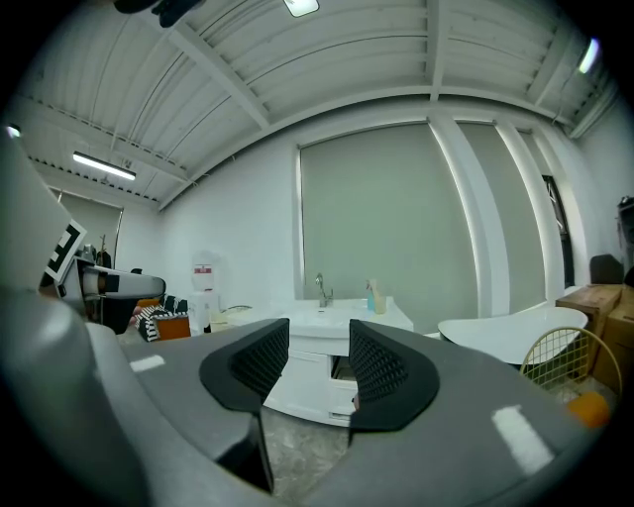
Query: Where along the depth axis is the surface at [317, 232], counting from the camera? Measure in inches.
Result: 54.8 inches
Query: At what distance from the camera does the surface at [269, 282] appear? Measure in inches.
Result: 51.4 inches
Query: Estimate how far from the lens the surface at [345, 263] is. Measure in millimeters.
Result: 1258 millimeters
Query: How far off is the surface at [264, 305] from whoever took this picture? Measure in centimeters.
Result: 126.7 centimeters
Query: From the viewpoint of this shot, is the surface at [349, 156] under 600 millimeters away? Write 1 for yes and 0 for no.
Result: 0
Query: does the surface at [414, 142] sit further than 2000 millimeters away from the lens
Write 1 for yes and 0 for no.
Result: 0
